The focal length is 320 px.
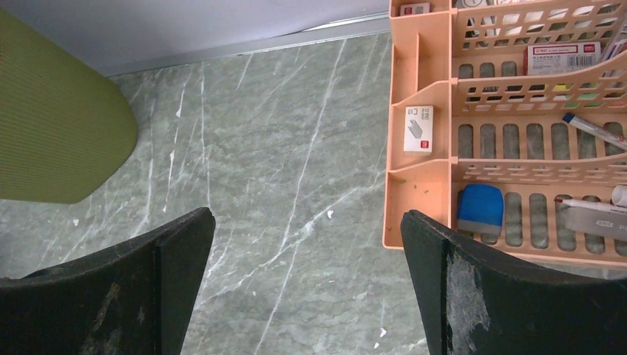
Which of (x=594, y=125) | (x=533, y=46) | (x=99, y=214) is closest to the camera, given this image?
(x=594, y=125)

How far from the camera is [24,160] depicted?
1.359ft

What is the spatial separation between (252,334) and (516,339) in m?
0.392

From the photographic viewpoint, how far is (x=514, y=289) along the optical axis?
6.4 centimetres

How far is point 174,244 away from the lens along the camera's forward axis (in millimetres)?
109

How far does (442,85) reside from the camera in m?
0.316

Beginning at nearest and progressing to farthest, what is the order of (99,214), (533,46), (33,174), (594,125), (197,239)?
1. (197,239)
2. (594,125)
3. (533,46)
4. (33,174)
5. (99,214)

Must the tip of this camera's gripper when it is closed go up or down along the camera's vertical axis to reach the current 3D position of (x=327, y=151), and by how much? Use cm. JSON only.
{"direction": "up", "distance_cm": 5.2}

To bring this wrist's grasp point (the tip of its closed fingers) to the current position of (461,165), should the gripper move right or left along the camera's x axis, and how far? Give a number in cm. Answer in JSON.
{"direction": "right", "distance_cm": 14.0}

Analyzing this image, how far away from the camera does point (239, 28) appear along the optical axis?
1.631 feet

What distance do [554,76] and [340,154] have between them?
236 millimetres

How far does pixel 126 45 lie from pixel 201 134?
224 mm

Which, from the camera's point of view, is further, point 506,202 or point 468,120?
point 468,120

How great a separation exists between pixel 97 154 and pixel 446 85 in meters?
0.497

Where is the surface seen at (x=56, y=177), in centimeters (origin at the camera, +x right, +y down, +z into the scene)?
(-38.6, 0.1, 46.6)

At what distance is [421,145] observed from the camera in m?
0.348

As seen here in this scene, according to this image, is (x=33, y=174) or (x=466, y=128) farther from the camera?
(x=33, y=174)

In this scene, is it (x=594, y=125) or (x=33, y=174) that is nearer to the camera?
(x=594, y=125)

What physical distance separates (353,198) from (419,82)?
164mm

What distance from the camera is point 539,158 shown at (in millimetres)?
348

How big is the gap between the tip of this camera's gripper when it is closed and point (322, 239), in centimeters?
25.9

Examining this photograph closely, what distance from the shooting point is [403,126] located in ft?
1.199

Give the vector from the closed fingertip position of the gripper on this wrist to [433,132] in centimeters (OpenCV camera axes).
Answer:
(13.2, -6.7, 20.3)

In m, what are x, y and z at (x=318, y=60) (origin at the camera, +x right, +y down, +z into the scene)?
(-0.001, -0.168, 0.465)

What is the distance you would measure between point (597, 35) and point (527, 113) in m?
0.103

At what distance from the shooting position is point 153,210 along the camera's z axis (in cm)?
48.8

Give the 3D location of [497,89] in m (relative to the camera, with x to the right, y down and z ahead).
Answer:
(0.179, -0.087, 0.320)
